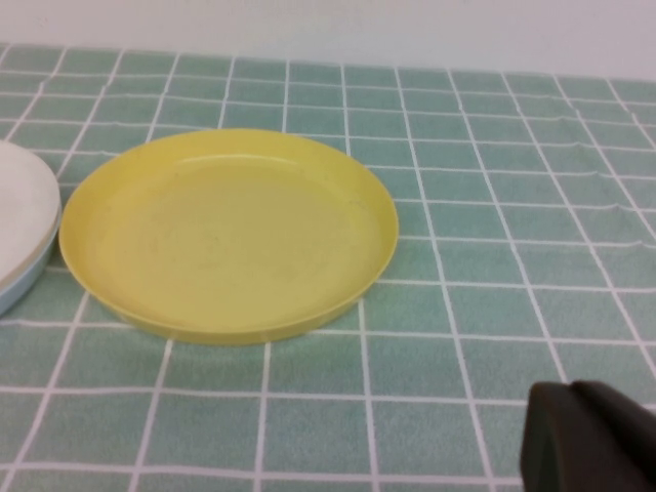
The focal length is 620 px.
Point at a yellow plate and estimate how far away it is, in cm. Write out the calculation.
Location: (228, 234)
Opposite edges: (59, 237), (397, 237)
Size in the image = 397 − 59 = 338 px
True size ≈ 19.4 cm
Distance = focal length × true size / size in the image = 620 × 19.4 / 338 = 35.6 cm
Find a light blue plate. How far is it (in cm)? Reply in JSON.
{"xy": [18, 290], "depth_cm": 33.2}
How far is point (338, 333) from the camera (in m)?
0.33
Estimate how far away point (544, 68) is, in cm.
58.0
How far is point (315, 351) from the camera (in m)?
0.32
